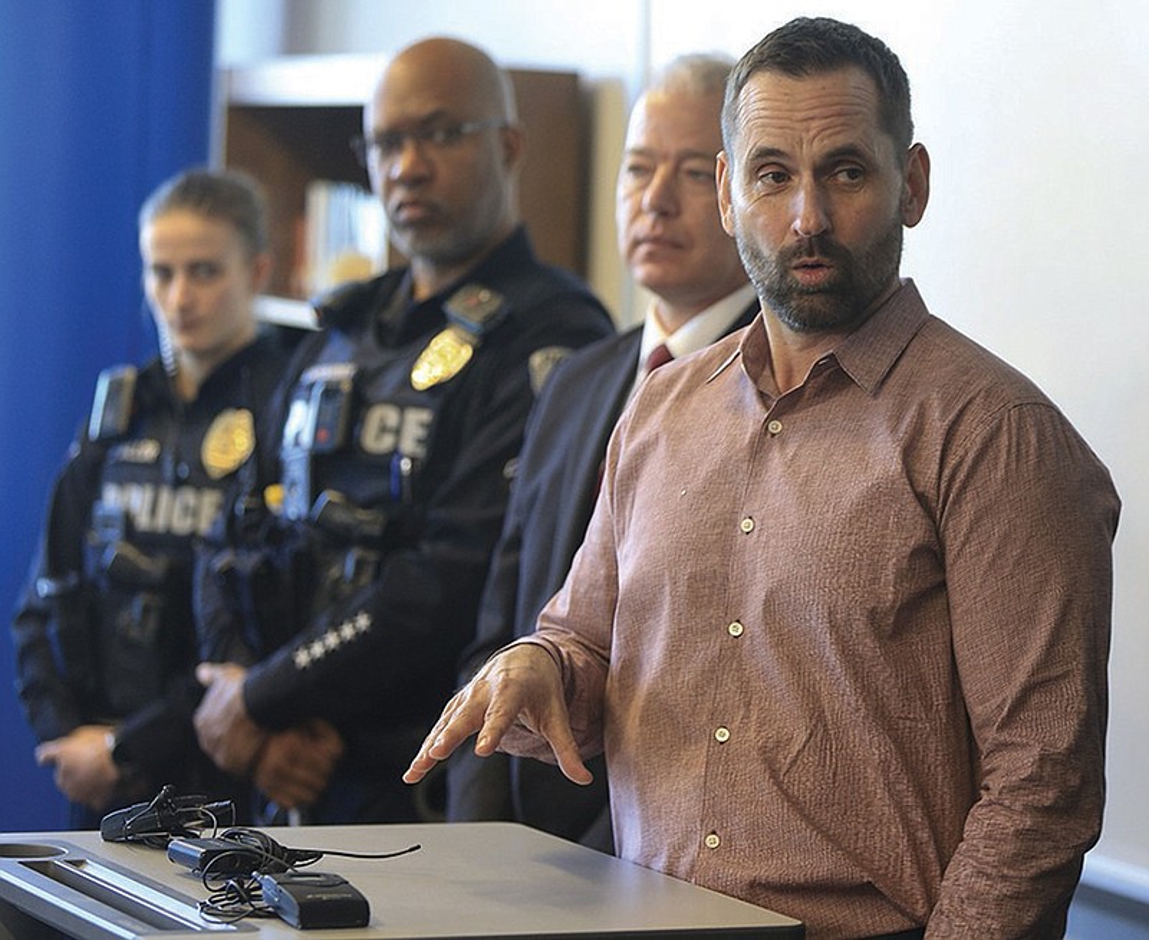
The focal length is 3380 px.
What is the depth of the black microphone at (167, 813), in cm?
287.9
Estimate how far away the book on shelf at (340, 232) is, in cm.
701.3
